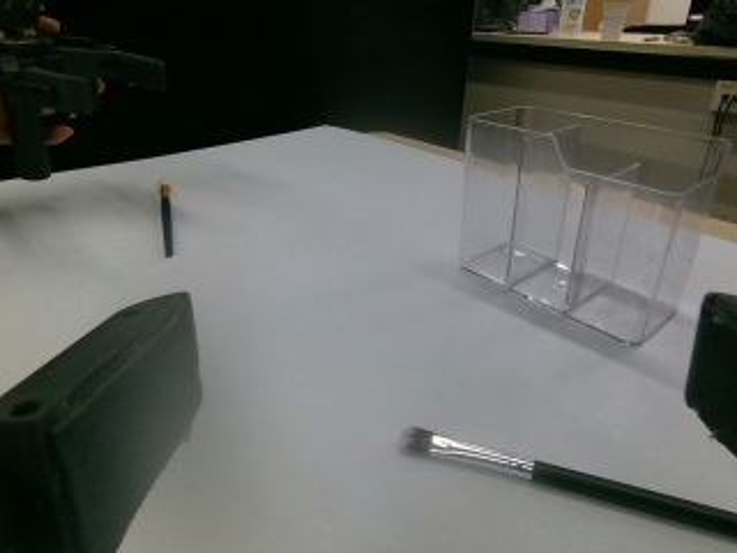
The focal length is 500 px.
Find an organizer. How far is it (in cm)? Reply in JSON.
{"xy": [590, 187], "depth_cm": 24.7}
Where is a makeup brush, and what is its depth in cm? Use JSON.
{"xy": [422, 443], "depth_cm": 20.2}
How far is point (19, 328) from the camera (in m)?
0.275
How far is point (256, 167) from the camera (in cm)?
54.3
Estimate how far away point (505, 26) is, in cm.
195.9
